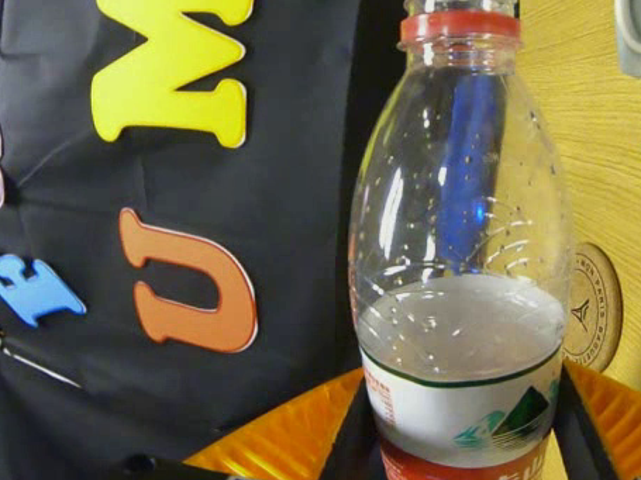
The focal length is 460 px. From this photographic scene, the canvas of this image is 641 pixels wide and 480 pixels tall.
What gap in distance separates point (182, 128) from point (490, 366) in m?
0.618

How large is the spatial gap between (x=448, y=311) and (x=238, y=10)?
59.6 centimetres

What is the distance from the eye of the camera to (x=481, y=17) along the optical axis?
0.086 meters

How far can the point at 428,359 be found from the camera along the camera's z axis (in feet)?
0.318

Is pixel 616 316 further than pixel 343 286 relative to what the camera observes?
No

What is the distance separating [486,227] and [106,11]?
72.4 centimetres

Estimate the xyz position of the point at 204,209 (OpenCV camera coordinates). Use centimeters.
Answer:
(-17.7, -4.8, 66.6)

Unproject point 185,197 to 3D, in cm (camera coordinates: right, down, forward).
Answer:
(-21.0, -6.6, 66.6)

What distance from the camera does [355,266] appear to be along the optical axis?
0.109 m

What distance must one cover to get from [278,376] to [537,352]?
73.5 centimetres

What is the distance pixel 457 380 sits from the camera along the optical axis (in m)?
0.095

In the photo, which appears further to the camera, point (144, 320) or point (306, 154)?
point (144, 320)

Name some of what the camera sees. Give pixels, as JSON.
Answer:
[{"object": "round coaster", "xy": [593, 307]}, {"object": "water bottle", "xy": [461, 262]}]

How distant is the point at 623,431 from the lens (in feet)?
0.269

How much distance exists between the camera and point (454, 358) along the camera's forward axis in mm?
94

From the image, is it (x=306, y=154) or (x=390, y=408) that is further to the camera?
(x=306, y=154)

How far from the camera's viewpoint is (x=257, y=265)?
2.252 ft

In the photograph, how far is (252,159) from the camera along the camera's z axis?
0.621 m
